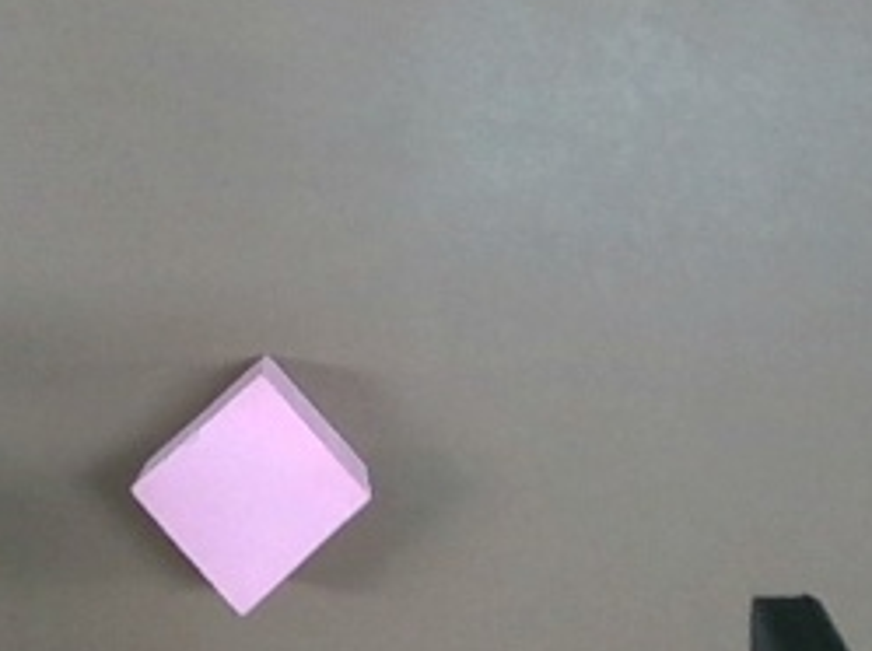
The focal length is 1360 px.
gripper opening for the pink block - 6.6 centimeters
